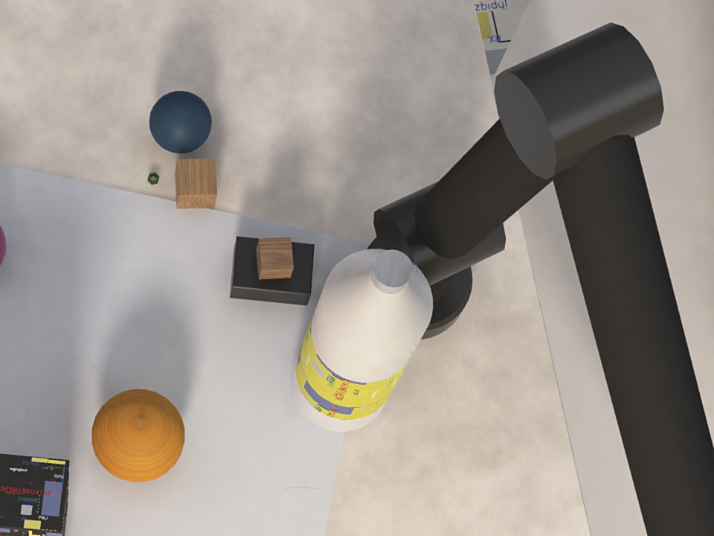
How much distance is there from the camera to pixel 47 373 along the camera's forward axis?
185.2 cm

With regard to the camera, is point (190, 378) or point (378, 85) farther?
point (378, 85)

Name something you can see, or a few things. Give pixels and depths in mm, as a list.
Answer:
- block [273,287]: 1873 mm
- bottle [361,338]: 1644 mm

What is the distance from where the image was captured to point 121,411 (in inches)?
70.00

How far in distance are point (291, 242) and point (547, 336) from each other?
256mm

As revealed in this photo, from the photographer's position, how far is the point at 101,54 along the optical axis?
6.432 ft

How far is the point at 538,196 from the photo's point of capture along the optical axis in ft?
7.50

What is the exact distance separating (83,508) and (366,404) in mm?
260

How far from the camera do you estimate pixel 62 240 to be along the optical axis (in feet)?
6.21

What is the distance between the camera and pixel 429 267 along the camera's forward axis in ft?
5.74

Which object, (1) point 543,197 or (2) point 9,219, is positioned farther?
(1) point 543,197

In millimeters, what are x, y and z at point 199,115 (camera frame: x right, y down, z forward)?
(-141, -136, 1897)

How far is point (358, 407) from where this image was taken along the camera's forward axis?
179.7cm

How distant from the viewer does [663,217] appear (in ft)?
6.22

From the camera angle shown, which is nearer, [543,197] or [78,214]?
[78,214]

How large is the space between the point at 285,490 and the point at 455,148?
0.37m

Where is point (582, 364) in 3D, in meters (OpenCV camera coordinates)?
(0.235, 0.100, 2.204)

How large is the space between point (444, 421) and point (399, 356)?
228 mm
